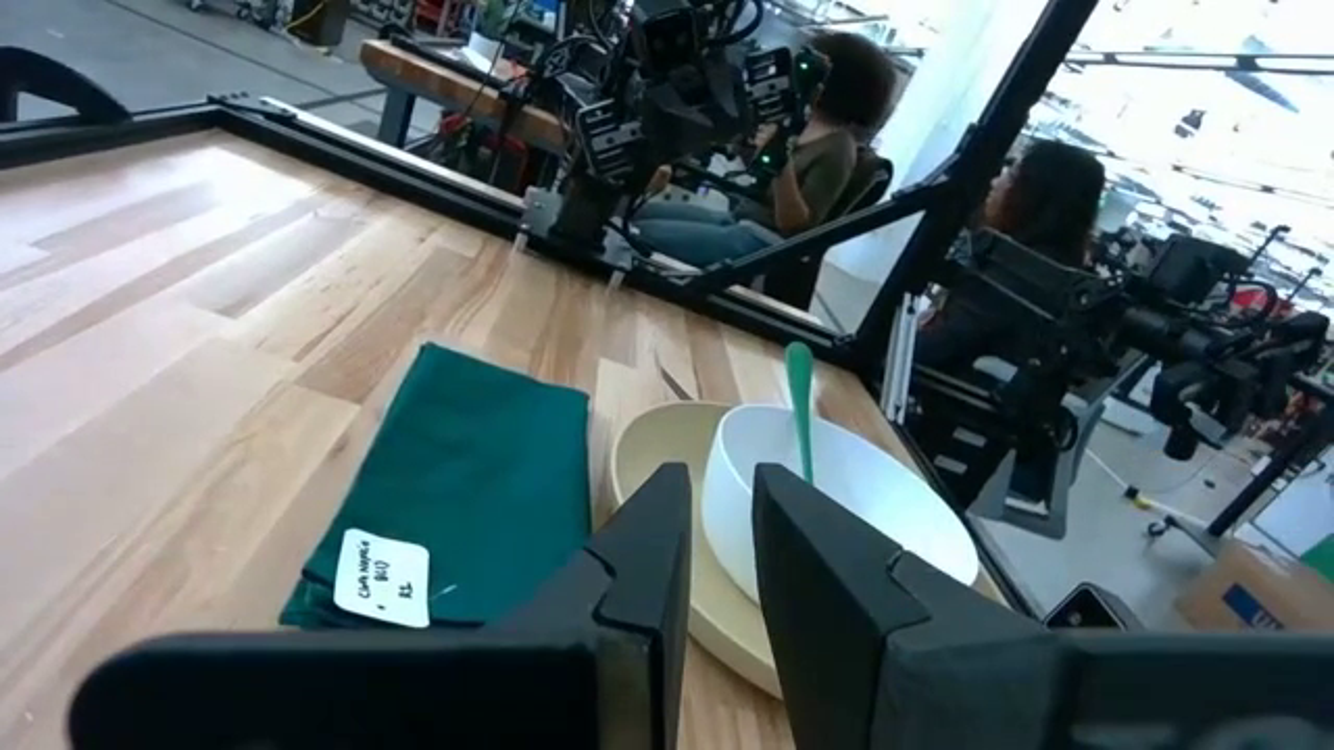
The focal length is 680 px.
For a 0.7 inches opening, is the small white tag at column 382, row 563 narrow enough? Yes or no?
no
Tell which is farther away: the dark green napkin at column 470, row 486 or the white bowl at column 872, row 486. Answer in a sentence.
When the dark green napkin at column 470, row 486 and the white bowl at column 872, row 486 are compared by camera distance, the farther is the white bowl.
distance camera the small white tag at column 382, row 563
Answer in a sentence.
The small white tag at column 382, row 563 has a depth from the camera of 10.6 inches.
